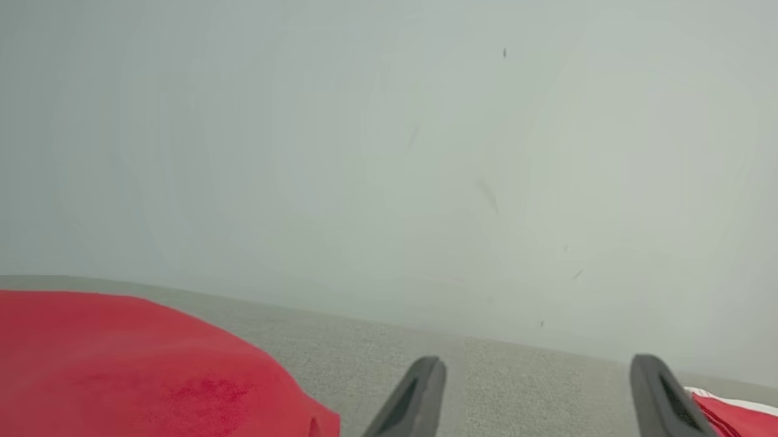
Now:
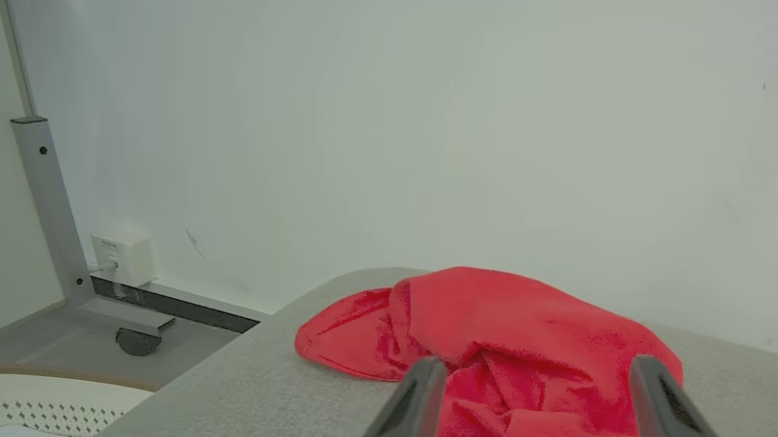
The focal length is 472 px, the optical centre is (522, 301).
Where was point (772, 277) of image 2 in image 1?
[534, 261]
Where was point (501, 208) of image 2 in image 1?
[211, 190]
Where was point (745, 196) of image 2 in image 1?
[499, 177]
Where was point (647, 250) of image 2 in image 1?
[401, 238]
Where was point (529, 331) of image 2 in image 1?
[39, 403]
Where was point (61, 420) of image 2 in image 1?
out of view
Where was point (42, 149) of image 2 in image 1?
out of view
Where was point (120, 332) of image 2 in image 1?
out of view
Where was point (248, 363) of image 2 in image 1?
out of view
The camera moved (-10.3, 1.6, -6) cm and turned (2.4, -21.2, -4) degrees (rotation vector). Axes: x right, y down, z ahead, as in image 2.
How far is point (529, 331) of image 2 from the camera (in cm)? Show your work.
In image 1: (39, 403)
Lens distortion: too large to triangulate
Depth ≈ 25.9 cm
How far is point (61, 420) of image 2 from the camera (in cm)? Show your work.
In image 1: out of view, so can't triangulate
Depth ≈ 57.3 cm
